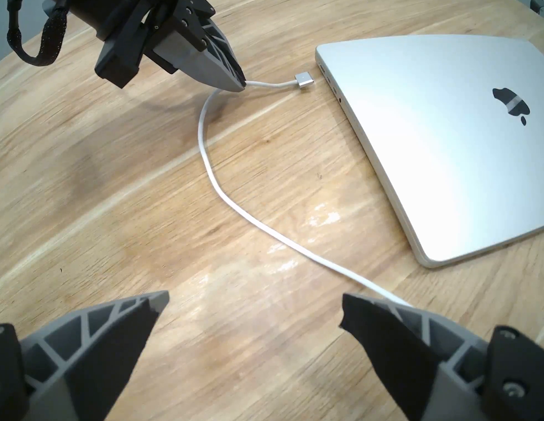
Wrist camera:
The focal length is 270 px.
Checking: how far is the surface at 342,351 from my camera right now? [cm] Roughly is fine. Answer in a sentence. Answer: Along the camera's viewing axis, the surface at 342,351 is 14 centimeters out.
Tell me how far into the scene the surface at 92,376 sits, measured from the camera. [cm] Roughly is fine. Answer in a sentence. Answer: The distance between the lens and the surface at 92,376 is 6 centimeters.
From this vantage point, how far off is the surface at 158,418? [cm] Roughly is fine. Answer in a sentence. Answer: The surface at 158,418 lies at roughly 13 centimeters from the camera.
